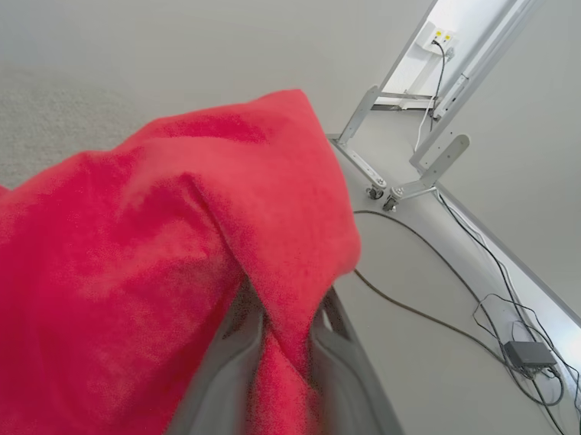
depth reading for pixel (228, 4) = 52.5 cm
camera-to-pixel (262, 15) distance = 57.3 cm
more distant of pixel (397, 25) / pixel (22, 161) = Pixel (397, 25)
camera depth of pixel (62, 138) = 25.5 cm
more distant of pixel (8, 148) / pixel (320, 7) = Pixel (320, 7)
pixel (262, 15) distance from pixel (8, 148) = 45.7 cm
